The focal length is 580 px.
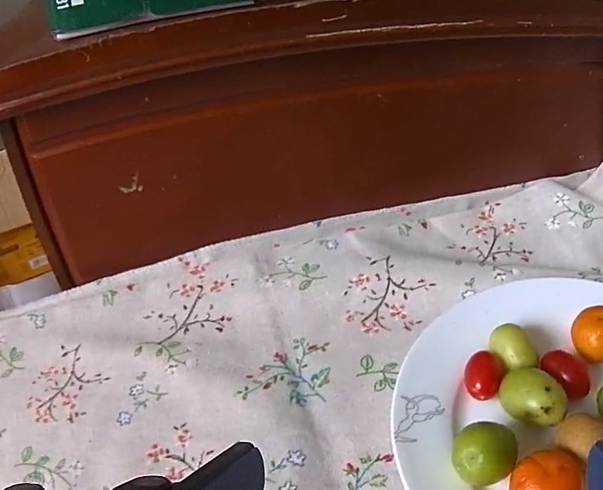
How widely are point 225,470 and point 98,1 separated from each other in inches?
9.76

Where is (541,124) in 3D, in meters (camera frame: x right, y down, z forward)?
(0.164, -0.088, 0.375)

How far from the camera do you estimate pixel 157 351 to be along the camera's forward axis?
0.329 meters

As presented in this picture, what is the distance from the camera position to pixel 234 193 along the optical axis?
0.367 meters

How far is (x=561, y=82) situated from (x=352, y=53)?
0.150 meters

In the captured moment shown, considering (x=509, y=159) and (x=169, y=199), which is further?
(x=509, y=159)

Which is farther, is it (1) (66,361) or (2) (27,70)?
(1) (66,361)

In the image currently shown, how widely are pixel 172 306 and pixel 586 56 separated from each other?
317 mm

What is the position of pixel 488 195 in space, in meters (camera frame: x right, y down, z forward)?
(0.133, -0.037, 0.400)

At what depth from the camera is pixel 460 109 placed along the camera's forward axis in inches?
14.06

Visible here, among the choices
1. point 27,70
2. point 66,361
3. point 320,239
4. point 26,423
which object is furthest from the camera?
point 320,239

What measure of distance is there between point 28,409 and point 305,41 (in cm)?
25.9

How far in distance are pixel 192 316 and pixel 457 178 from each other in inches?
7.97

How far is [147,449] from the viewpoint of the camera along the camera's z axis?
283 mm

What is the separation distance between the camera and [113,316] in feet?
1.165

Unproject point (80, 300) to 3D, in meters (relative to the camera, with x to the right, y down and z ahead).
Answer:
(-0.150, 0.033, 0.367)

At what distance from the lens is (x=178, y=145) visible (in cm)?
33.7

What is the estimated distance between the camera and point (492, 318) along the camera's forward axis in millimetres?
310

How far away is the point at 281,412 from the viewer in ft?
0.944

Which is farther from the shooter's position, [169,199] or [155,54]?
[169,199]

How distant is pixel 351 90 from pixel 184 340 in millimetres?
176

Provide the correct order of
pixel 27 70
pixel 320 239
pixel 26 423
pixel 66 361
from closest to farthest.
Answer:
pixel 27 70 < pixel 26 423 < pixel 66 361 < pixel 320 239

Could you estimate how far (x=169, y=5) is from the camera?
27.6 cm
